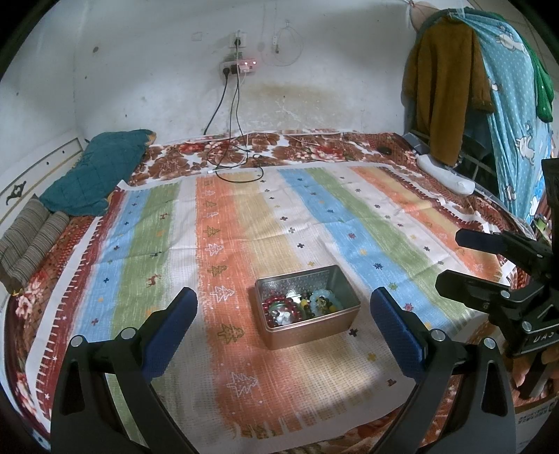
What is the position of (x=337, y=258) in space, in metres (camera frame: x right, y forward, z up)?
(0.118, 0.454, -0.060)

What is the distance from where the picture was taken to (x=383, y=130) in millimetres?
1253

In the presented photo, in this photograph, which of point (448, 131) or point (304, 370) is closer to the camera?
point (304, 370)

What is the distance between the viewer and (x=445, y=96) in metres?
0.768

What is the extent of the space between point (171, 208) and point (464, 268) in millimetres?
855

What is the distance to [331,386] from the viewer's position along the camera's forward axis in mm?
231

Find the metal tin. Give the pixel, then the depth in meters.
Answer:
(307,307), 0.347 meters

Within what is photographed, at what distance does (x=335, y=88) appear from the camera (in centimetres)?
101.8

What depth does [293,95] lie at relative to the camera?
100.1 cm

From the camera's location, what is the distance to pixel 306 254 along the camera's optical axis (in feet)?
1.523

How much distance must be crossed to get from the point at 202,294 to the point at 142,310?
12.3 cm

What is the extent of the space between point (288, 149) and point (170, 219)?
26.96 inches

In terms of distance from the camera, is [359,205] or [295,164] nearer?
[359,205]

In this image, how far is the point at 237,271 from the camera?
40.9 cm

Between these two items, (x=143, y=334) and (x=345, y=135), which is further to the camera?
(x=345, y=135)

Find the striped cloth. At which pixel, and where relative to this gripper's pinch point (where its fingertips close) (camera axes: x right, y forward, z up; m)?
[245,349], offset (-0.056, 0.147, -0.140)

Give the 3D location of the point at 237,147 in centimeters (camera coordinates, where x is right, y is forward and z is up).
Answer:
(-22.5, 97.8, 40.7)

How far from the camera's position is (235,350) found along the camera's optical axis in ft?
0.899

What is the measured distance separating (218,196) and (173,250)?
0.846ft
